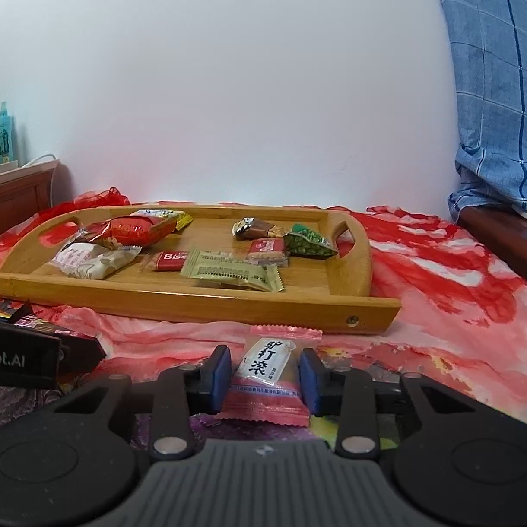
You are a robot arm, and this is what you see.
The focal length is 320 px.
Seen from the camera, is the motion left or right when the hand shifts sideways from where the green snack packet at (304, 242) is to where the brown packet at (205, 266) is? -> left
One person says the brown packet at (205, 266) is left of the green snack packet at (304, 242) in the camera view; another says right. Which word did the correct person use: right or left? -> left
